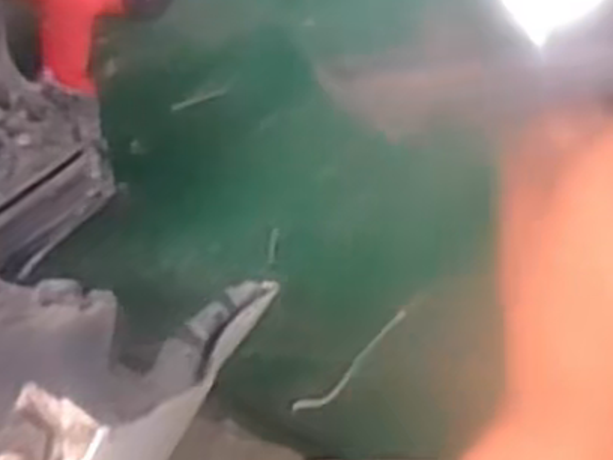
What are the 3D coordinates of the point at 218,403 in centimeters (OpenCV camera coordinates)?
(-5.9, 12.3, 79.8)

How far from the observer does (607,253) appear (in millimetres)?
239

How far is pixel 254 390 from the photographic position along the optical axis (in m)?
0.808

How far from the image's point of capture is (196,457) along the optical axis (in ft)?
2.438

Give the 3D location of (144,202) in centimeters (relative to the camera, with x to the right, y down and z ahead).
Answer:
(-13.8, -2.6, 99.0)

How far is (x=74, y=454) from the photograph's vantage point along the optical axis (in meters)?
0.336

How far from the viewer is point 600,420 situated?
24.6 centimetres

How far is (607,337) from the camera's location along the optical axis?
241 millimetres

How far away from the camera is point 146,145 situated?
101.2 centimetres

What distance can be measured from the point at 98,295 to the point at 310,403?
0.184 m

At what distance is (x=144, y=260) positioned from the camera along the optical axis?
0.950 m

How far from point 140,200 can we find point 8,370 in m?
0.294

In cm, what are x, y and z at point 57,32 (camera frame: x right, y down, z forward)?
(-22.8, -18.8, 105.4)

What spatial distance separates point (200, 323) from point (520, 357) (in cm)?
22.2

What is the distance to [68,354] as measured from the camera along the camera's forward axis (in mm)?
694
